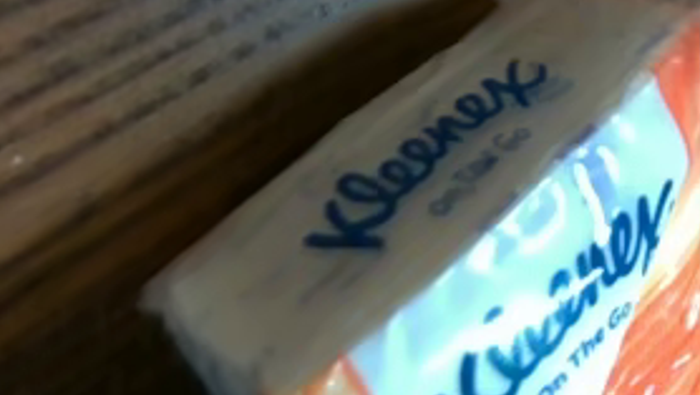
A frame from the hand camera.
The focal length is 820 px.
Point (540,280) lies at roughly 62 millimetres from the camera.
From the viewpoint of this photo, point (650,71) is 68 millimetres away.
From where the picture was taken, point (154,189) is about 72 millimetres away.
From the lens, point (592,330) is about 68 millimetres away.
Relative to the camera, point (119,338) sits at a depth of 74 millimetres.
Point (479,262) and point (348,46) differ in depth, and the closer of them is point (479,262).
